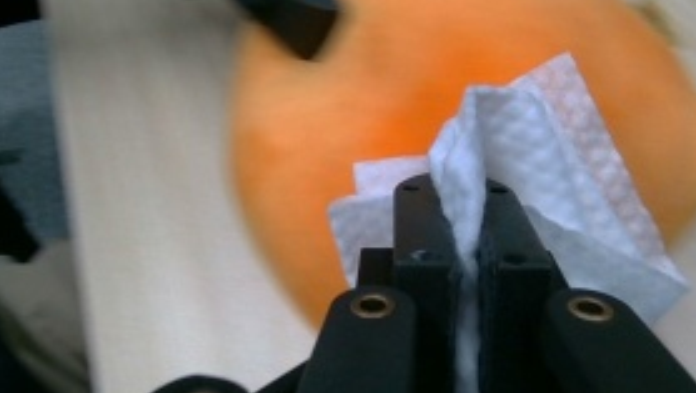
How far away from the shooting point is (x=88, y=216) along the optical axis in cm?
22.9

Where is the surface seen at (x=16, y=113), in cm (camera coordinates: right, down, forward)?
(-80.2, -20.2, 137.9)

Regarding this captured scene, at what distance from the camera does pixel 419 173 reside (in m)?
0.10

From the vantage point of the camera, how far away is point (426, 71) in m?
0.12

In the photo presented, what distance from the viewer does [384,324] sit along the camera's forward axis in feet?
0.21

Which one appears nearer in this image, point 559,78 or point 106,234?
point 559,78

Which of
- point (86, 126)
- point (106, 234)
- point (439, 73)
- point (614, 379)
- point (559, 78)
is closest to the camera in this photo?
point (614, 379)

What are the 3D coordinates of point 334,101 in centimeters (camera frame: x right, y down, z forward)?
(-0.3, -2.3, 13.2)

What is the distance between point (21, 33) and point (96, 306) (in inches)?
65.14

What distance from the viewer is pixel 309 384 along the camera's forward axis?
2.22 inches

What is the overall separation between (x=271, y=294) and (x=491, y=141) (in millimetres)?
117

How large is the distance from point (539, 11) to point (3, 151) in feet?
4.80

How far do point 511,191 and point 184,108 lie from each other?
19.6 centimetres

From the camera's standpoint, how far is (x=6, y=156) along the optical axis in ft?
4.29

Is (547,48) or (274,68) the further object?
(274,68)

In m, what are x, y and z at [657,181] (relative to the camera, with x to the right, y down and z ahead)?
(0.058, -0.003, 0.097)

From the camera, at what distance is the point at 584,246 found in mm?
89

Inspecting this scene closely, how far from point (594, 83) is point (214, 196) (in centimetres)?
16.0

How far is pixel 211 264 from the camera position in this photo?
20.5cm

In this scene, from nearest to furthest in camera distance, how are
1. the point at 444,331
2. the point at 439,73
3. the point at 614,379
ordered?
the point at 614,379 → the point at 444,331 → the point at 439,73

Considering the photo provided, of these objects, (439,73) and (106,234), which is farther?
(106,234)

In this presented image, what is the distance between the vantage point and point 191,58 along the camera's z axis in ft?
0.89

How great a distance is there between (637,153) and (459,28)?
0.159 ft
